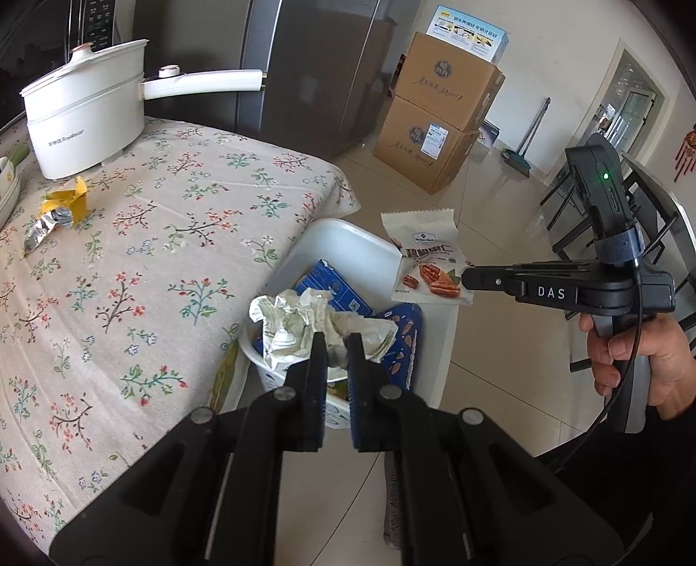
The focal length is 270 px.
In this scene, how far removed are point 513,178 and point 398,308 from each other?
1.900 metres

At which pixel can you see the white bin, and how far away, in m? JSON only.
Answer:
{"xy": [348, 237], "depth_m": 0.370}

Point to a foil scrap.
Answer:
[46, 228]

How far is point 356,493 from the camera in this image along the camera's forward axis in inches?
14.28

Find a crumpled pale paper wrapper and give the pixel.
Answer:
(300,322)

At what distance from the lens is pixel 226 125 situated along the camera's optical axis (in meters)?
0.490

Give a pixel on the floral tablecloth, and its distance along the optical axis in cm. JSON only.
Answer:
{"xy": [152, 261], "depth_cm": 20.1}

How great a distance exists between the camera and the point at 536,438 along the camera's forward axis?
18.89 inches

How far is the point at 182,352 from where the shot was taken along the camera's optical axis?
164 millimetres

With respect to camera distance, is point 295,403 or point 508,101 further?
point 508,101

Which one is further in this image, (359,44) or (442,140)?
(442,140)

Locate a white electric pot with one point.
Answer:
(87,126)

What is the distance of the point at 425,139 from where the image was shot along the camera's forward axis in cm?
89.5

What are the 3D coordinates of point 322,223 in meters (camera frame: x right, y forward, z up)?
(-0.019, 0.349, 0.066)

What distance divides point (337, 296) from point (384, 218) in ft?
0.681

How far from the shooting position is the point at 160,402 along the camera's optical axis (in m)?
0.137

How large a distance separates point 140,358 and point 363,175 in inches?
37.27

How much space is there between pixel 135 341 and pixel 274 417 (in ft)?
0.534

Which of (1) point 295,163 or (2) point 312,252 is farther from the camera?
(2) point 312,252

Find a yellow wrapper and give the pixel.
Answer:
(70, 202)

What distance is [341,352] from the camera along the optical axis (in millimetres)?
121

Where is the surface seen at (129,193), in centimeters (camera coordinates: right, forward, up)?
(-25.2, 24.3, 9.8)

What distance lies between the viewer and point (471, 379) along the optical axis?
559 mm
